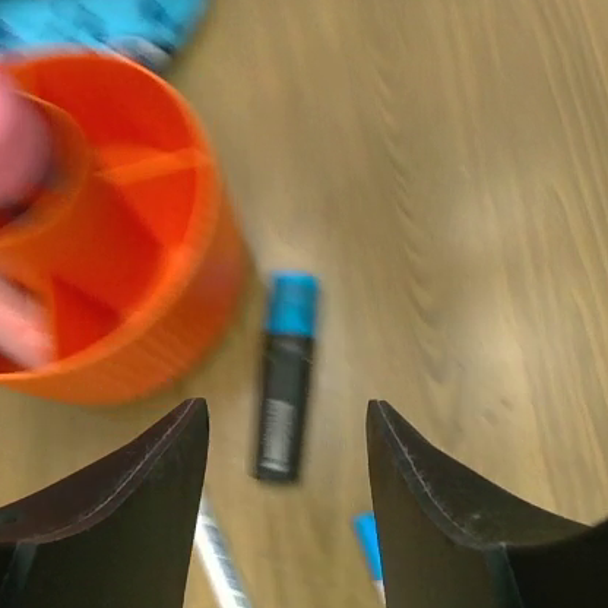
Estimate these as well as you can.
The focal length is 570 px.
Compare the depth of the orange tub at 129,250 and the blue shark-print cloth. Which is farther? the blue shark-print cloth
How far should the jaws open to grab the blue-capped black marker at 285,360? roughly 23 millimetres
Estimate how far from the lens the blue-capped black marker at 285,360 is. roughly 287 millimetres
